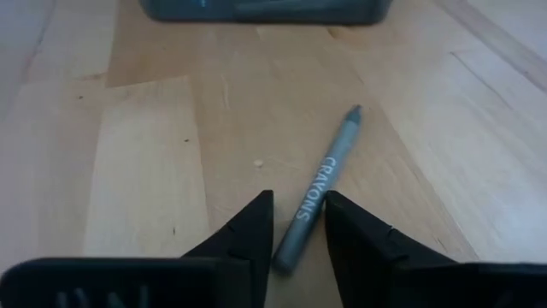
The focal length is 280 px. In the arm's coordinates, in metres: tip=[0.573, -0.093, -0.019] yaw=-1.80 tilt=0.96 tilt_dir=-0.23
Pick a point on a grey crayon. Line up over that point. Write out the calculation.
Grey crayon: at (321, 189)
Where the gripper would land: (301, 204)
Offset right in the picture ≈ 0.007 m
Offset up in the picture ≈ 0.002 m
Picture right, in the arm's axes = (cos(yaw), sin(yaw)) = (cos(-1.80), sin(-1.80)) = (-0.227, -0.974)
Picture up, in the arm's axes = (-sin(yaw), cos(yaw)) = (0.974, -0.227)
Move = offset right × picture right + offset up × picture up = 0.007 × (-0.227, -0.974) + 0.002 × (0.974, -0.227) = (0.000, -0.007) m
New position = tip + move = (0.573, -0.093) + (0.000, -0.007) = (0.573, -0.100) m
Length of the move = √(0.000² + (-0.007)²) = 0.007 m
Lined up before the move (within 0.02 m)? 0.007 < 0.02, so yes
